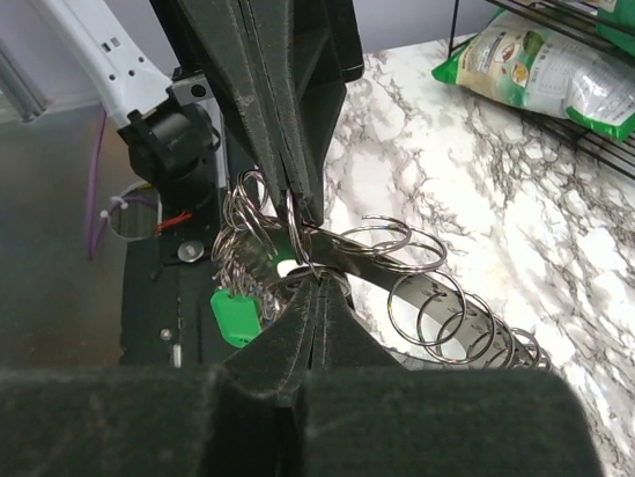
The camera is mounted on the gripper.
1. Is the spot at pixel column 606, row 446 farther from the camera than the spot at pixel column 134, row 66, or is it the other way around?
the spot at pixel column 134, row 66
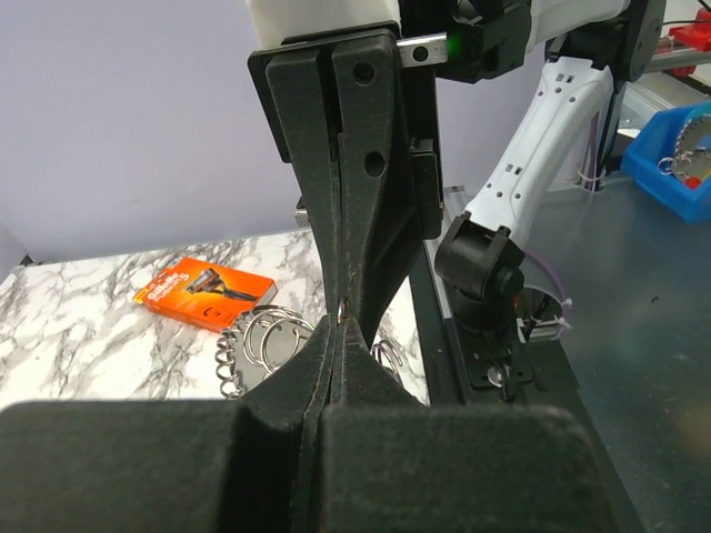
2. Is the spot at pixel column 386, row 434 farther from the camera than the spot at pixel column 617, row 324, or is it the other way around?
the spot at pixel column 617, row 324
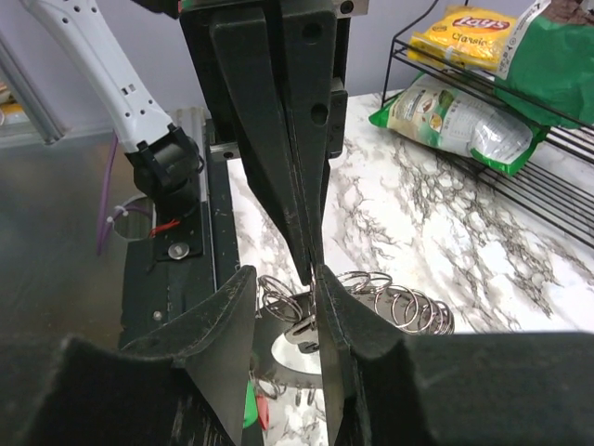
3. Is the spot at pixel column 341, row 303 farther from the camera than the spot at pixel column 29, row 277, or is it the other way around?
the spot at pixel column 29, row 277
